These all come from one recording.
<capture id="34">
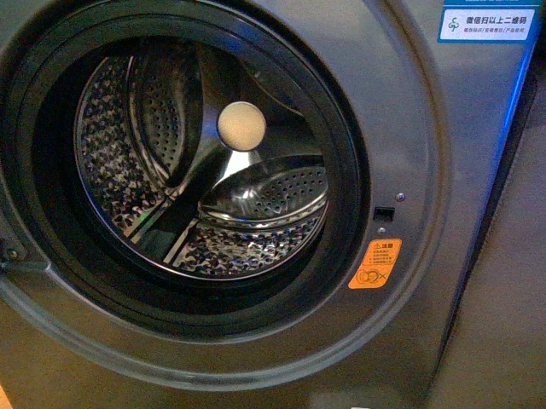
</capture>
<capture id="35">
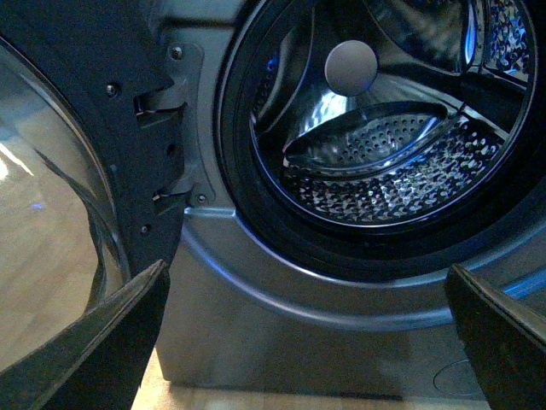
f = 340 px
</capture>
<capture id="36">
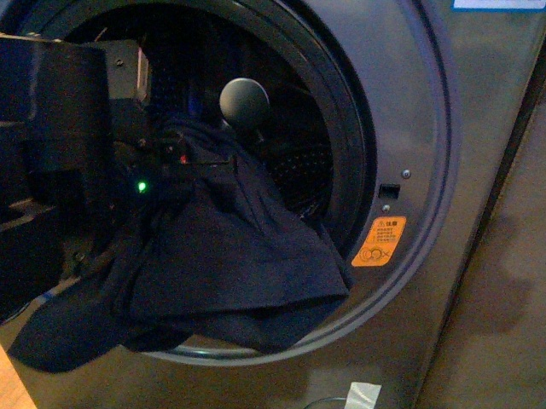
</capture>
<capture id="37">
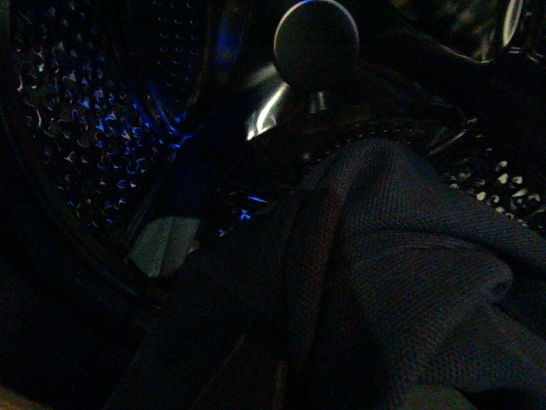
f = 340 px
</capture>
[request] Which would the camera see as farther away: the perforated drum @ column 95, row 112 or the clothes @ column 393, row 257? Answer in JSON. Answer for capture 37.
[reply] {"result": "perforated drum"}
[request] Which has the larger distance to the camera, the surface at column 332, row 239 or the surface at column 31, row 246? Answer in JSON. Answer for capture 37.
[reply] {"result": "surface at column 31, row 246"}
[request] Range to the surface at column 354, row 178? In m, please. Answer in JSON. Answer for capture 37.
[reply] {"result_m": 0.083}
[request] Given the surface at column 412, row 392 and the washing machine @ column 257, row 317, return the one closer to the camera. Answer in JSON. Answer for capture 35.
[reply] {"result": "washing machine @ column 257, row 317"}
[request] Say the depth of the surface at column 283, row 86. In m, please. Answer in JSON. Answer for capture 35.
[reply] {"result_m": 0.725}
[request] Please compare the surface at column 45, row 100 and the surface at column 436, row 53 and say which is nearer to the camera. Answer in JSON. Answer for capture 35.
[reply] {"result": "surface at column 45, row 100"}
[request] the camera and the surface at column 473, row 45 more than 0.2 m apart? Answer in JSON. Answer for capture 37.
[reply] {"result": true}
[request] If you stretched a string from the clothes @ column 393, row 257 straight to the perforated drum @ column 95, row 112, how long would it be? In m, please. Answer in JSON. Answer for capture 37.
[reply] {"result_m": 0.398}
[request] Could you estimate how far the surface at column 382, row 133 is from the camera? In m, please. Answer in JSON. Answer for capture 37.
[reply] {"result_m": 0.508}
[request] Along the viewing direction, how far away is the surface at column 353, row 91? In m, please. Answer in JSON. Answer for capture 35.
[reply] {"result_m": 0.727}
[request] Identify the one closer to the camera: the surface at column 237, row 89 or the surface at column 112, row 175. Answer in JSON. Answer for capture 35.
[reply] {"result": "surface at column 112, row 175"}
